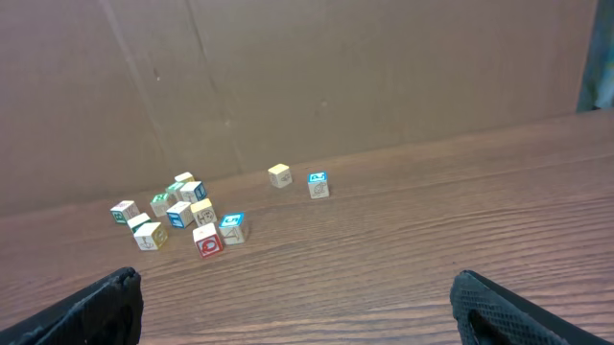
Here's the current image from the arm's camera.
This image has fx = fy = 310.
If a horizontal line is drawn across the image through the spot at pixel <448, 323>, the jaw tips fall above it.
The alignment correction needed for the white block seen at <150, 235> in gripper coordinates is 0.226 metres to the left and 0.201 metres down.
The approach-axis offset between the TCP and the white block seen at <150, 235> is 0.297 metres.
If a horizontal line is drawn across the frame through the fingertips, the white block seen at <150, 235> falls above it.
